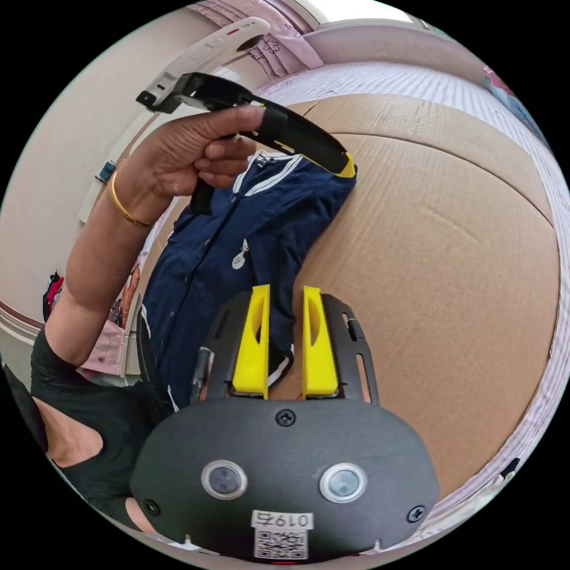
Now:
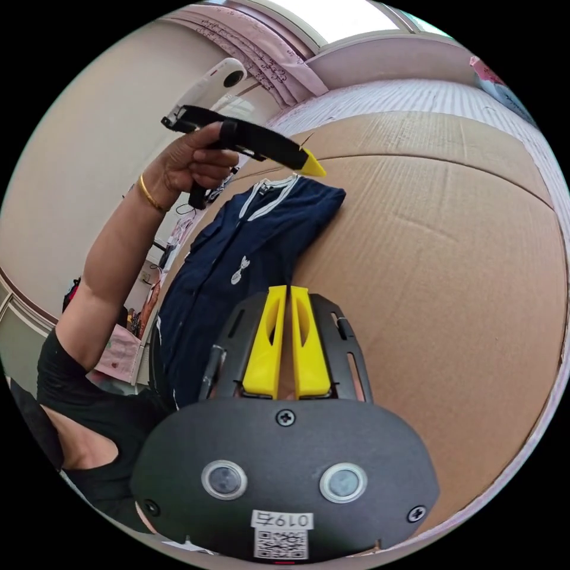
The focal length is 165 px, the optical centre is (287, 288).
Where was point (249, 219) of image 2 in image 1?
[246, 194]
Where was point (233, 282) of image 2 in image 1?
[234, 267]
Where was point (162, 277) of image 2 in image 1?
[142, 260]
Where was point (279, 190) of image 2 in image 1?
[283, 163]
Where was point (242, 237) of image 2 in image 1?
[240, 215]
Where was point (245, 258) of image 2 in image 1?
[246, 239]
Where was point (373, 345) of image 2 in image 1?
[407, 340]
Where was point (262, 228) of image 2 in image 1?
[265, 205]
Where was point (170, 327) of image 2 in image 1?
[158, 317]
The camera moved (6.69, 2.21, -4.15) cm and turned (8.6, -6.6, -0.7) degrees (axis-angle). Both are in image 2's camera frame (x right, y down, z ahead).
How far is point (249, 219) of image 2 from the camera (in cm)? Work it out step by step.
In image 1: (246, 194)
Lens distortion: too large to triangulate
Depth by eye ≈ 52.6 cm
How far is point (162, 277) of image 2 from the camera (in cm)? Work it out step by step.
In image 1: (142, 260)
Lens distortion: too large to triangulate
Depth by eye ≈ 129.9 cm
